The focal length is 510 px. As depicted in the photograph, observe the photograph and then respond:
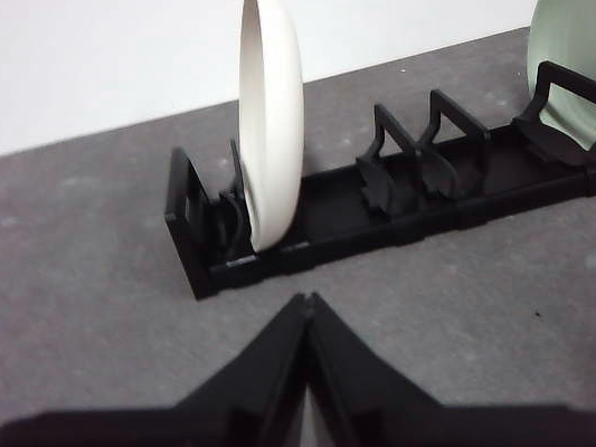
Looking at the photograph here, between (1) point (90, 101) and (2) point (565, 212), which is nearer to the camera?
(2) point (565, 212)

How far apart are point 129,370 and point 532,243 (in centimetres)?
29.9

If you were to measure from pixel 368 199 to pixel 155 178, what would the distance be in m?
0.267

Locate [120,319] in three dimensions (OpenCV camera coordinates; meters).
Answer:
(-0.136, 0.073, 0.395)

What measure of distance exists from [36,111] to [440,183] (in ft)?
1.915

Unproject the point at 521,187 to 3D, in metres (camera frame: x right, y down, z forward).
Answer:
(0.175, -0.029, 0.396)

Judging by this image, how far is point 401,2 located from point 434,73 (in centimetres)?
12.5

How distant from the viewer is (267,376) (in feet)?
0.293

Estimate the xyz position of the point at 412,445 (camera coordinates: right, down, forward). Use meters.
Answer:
(0.012, 0.023, 0.053)

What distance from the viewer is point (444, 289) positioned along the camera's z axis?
35.1cm

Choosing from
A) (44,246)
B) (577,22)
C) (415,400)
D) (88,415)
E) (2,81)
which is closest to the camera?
(88,415)

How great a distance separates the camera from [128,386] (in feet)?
1.109

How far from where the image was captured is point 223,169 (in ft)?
1.861

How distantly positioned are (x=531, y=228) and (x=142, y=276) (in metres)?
0.314

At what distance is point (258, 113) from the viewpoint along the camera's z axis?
1.433ft

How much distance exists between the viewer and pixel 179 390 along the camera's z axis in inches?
12.84

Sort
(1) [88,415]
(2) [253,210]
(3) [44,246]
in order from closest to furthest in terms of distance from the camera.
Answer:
(1) [88,415] → (2) [253,210] → (3) [44,246]

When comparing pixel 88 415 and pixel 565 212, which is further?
pixel 565 212

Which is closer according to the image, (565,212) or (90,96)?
(565,212)

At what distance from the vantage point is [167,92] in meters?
0.732

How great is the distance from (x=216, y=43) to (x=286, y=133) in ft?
1.547

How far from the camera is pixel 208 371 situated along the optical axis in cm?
33.4

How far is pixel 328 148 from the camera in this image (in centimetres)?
55.7
